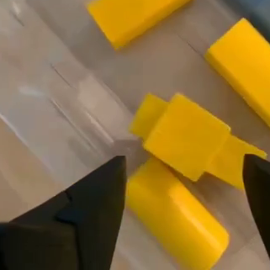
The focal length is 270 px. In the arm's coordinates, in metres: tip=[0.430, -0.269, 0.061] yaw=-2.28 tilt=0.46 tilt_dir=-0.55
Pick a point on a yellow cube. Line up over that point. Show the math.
Yellow cube: at (186, 136)
Where the gripper would land: (186, 161)
Offset right in the image ≈ 0.000 m
Offset up in the image ≈ 0.012 m
Image right, in the arm's axes = (cos(yaw), sin(yaw)) = (cos(-2.28), sin(-2.28)) = (-0.651, -0.759)
Image up, in the arm's axes = (-sin(yaw), cos(yaw)) = (0.759, -0.651)
Move = offset right * image right + offset up * image up = 0.000 * (-0.651, -0.759) + 0.012 * (0.759, -0.651) = (0.009, -0.008) m
Goal = tip + move = (0.430, -0.269) + (0.009, -0.008) = (0.439, -0.277) m
Length of the move = sqrt(0.009^2 + (-0.008)^2) = 0.012 m
Lined up to begin with (within 0.02 m)? 0.012 < 0.02, so yes
